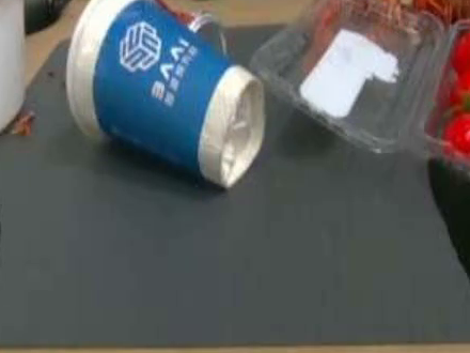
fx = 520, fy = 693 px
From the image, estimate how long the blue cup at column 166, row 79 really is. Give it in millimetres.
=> 137 millimetres
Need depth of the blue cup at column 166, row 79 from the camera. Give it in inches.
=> 12.6 inches
